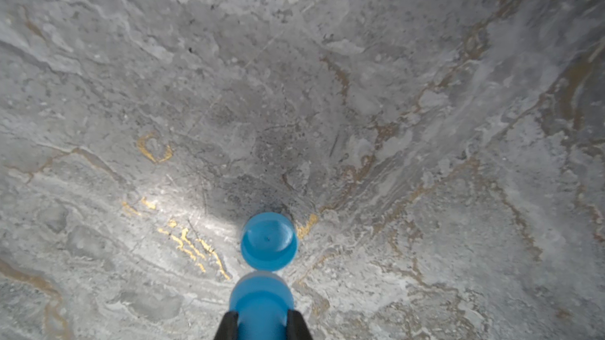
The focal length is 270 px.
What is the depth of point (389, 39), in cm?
10.6
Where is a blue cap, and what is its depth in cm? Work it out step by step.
Location: (270, 237)
Endpoints: (242, 238), (298, 244)
Apparent size = √((298 − 242)² + (244 − 238)²) = 56 px
True size ≈ 2.6 cm
Depth = focal length × true size ÷ apparent size = 270 × 2.6 ÷ 56 = 12.5 cm
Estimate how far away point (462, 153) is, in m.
0.12
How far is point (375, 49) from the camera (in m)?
0.11
